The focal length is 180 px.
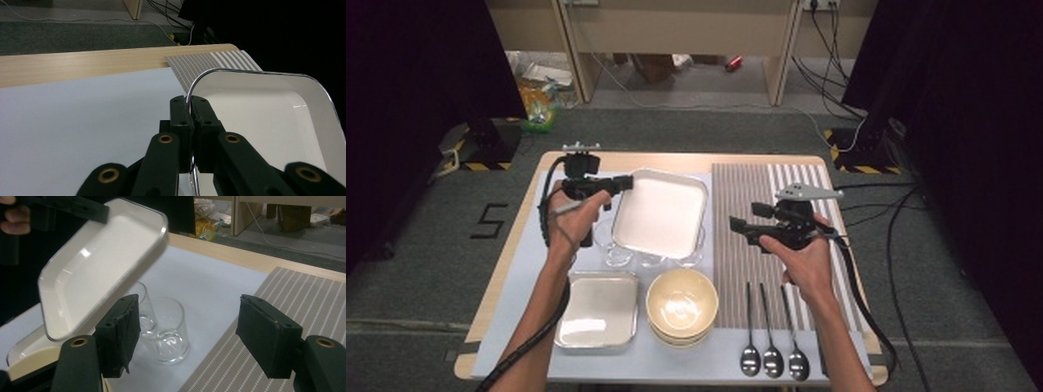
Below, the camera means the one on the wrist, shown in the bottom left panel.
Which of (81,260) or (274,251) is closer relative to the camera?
(81,260)

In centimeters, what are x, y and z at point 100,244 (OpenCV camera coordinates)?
(-10.5, -7.3, 25.6)

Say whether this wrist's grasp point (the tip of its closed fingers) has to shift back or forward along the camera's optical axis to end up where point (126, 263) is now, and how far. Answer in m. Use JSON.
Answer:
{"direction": "forward", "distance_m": 0.105}

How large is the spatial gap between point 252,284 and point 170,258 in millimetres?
229

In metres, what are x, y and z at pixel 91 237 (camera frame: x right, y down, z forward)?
(-0.121, -0.087, 0.265)

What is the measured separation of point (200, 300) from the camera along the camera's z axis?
360mm

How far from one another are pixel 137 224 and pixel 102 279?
88mm

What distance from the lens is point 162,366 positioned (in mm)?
277

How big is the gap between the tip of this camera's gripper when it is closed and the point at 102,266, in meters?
0.166

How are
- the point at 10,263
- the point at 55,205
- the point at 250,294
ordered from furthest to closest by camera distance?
1. the point at 250,294
2. the point at 10,263
3. the point at 55,205

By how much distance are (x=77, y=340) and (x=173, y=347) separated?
0.191 meters

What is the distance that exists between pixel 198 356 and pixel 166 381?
6.1 centimetres

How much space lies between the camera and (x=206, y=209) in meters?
2.213

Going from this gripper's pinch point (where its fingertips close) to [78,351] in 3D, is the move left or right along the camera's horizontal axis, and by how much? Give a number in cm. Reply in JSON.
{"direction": "left", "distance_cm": 4.1}

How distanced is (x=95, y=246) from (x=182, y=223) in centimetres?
137.3

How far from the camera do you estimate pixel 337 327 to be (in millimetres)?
264

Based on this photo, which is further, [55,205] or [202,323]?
[202,323]

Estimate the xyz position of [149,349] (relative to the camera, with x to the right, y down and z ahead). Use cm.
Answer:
(-3.3, 7.6, 24.9)

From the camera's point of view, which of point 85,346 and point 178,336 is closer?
point 85,346

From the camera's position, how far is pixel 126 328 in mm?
76

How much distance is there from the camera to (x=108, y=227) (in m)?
0.255

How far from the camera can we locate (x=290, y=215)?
1600mm

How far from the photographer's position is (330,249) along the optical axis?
138.6 centimetres

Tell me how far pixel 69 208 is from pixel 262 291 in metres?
0.341

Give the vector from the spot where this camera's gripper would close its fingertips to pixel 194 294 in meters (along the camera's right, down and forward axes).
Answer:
(0.038, -0.009, 0.262)

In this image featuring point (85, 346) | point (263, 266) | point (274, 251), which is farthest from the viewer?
point (274, 251)

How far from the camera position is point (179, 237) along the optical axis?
1.990 feet
